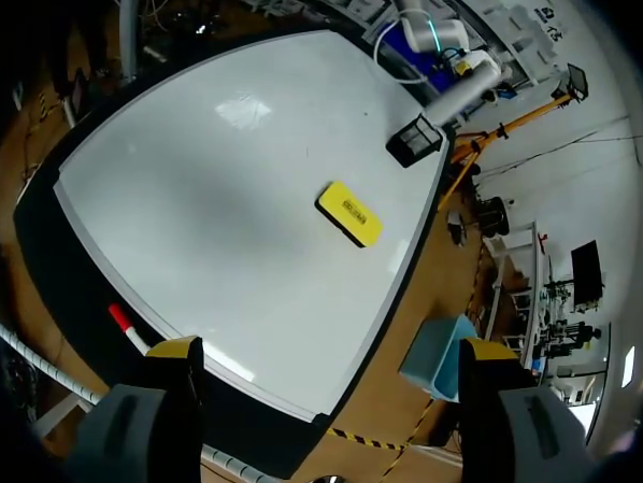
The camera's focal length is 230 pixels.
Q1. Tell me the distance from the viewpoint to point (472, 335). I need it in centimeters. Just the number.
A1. 123.2

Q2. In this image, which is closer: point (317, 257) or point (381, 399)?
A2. point (317, 257)

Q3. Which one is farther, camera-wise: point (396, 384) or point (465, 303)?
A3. point (465, 303)

